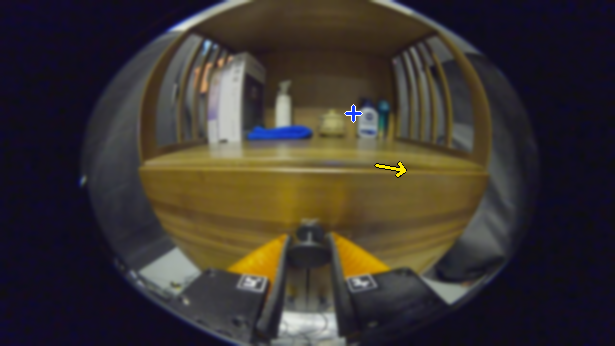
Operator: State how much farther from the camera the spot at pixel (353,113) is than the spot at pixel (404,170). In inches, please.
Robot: approx. 12.4 inches
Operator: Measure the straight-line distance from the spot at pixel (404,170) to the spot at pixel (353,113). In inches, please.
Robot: approx. 15.2 inches
